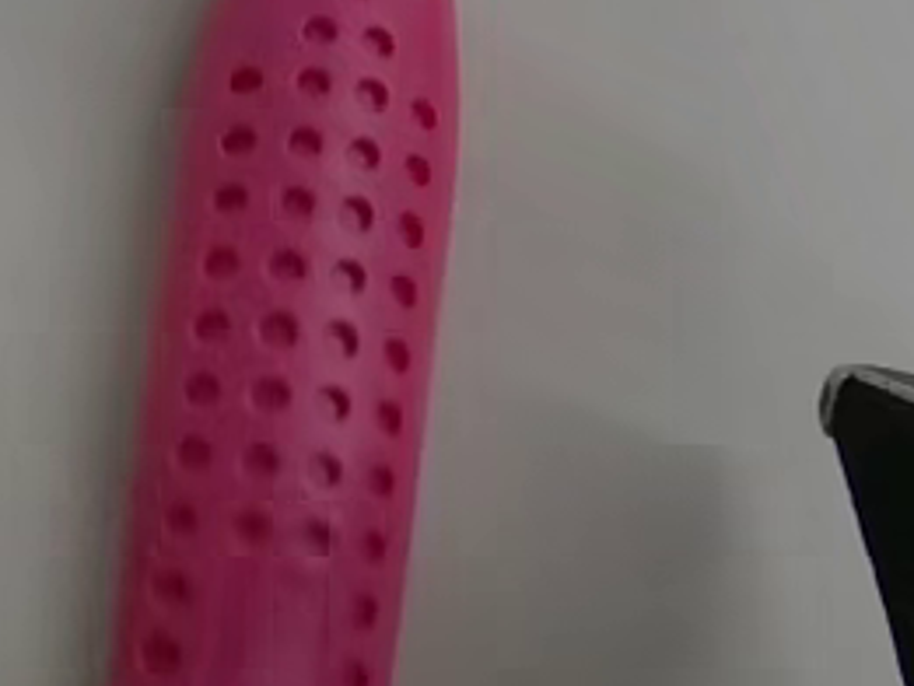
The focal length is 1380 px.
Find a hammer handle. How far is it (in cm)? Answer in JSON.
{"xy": [278, 673], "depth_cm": 9.8}
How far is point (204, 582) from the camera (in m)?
0.099
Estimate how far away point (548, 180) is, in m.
0.116
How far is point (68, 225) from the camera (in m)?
0.114
